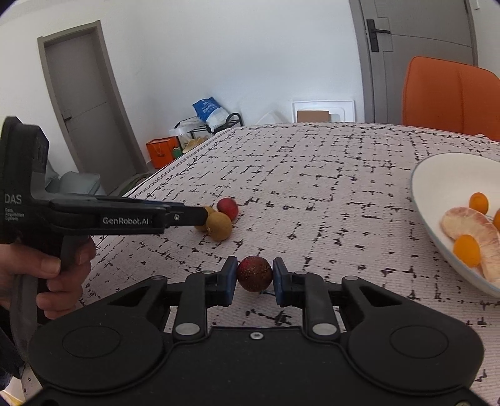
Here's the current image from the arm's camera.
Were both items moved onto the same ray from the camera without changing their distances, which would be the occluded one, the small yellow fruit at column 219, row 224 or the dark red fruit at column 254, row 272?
the small yellow fruit
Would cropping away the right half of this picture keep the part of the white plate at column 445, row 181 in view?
no
